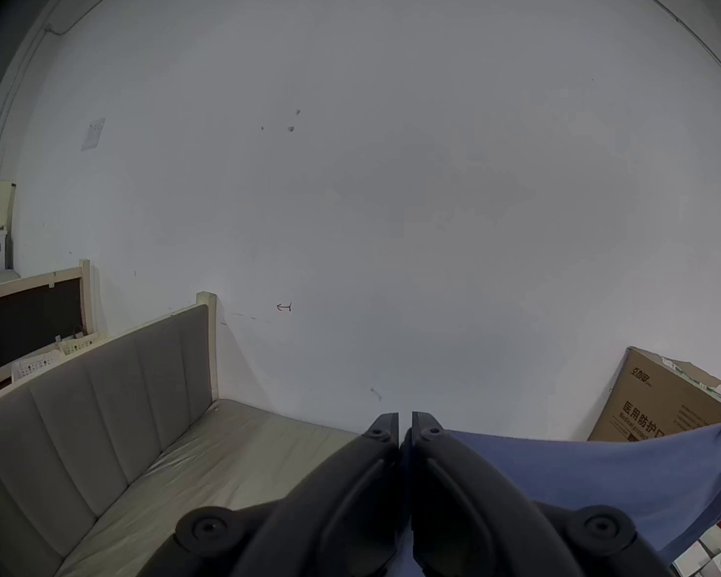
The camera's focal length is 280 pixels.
| viewer distance to point x=210, y=406 (centimeters) | 85.0 |
| point x=264, y=359 compared to point x=198, y=477, nearer | point x=198, y=477 |
| point x=282, y=151 depth estimate (centimeters) | 76.7 |
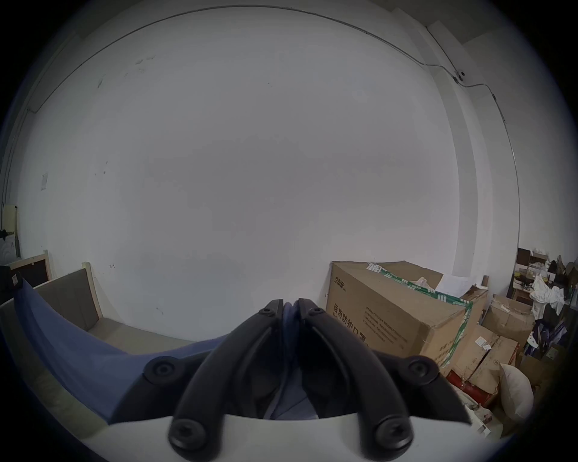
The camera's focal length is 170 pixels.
| viewer distance to the plain white wall seen at x=250, y=156 (centimeters) | 71.8 |
| point x=241, y=343 compared to point x=205, y=162, nearer | point x=241, y=343 |
| point x=362, y=270 depth estimate (centimeters) | 74.9 |
